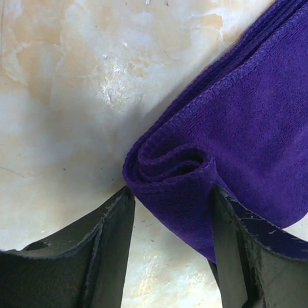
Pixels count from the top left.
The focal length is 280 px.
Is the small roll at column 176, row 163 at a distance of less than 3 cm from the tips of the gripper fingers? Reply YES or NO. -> YES
